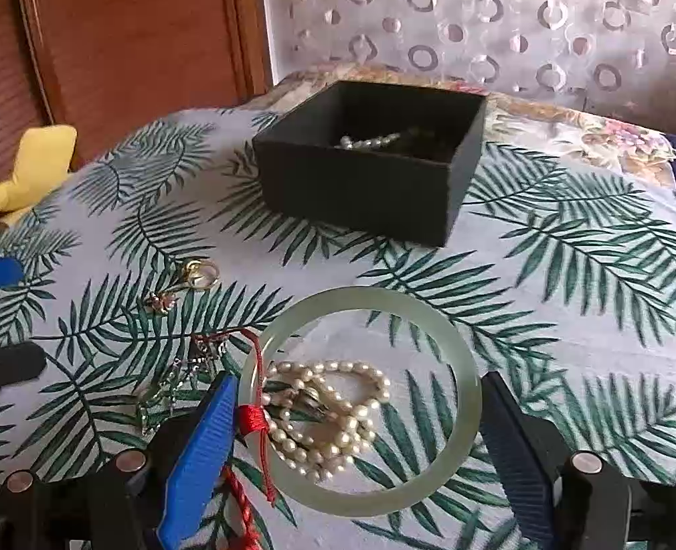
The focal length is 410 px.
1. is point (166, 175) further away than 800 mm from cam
No
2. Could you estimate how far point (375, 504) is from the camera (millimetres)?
99 mm
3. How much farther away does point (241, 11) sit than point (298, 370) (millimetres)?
979 mm
